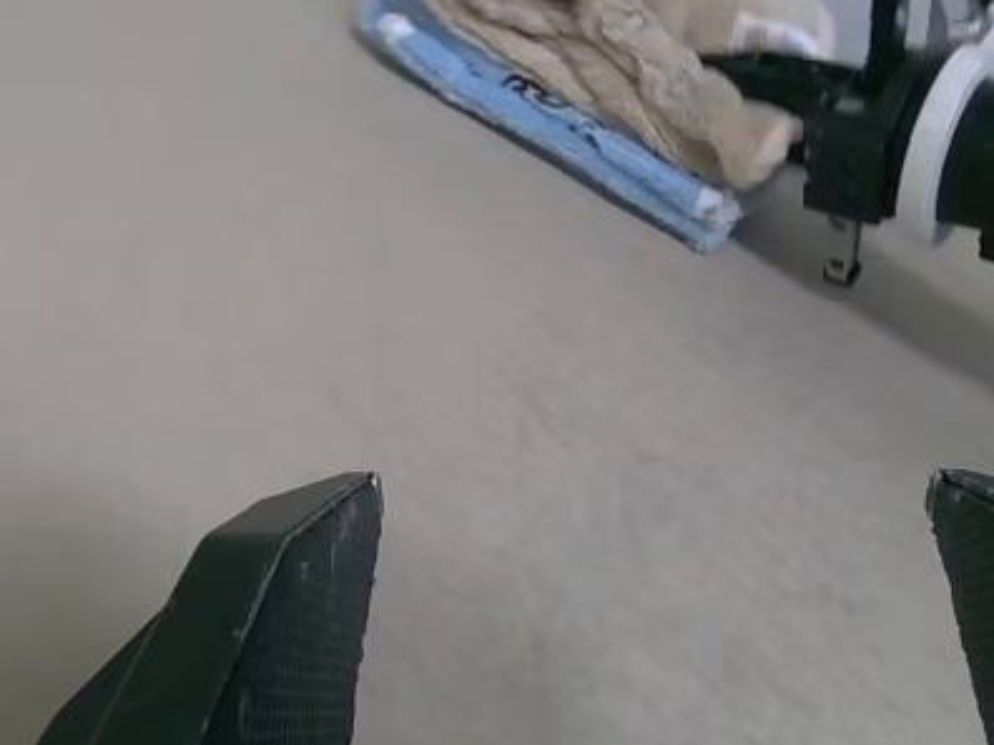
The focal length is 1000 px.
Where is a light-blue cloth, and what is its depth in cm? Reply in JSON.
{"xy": [538, 116], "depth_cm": 36.4}
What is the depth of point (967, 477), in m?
0.10
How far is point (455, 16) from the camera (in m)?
0.35
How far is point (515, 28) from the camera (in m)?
0.36
